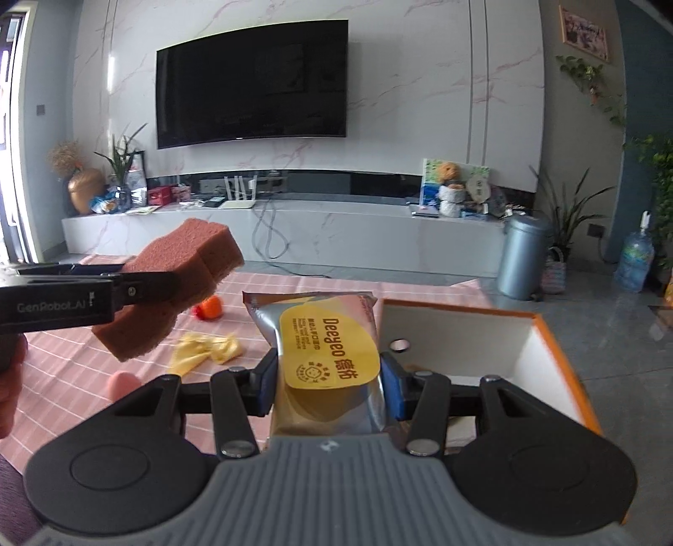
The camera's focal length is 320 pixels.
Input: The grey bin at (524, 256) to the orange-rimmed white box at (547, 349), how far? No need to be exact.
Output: I get 124 cm.
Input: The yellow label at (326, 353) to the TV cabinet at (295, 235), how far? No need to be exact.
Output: I get 157 cm.
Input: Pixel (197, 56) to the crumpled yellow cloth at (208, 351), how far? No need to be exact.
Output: I get 184 cm.
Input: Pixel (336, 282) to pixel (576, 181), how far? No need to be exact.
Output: I get 189 cm.
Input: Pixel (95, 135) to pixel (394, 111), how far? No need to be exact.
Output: I get 223 cm.
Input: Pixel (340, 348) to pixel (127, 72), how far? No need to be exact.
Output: I get 255 cm.
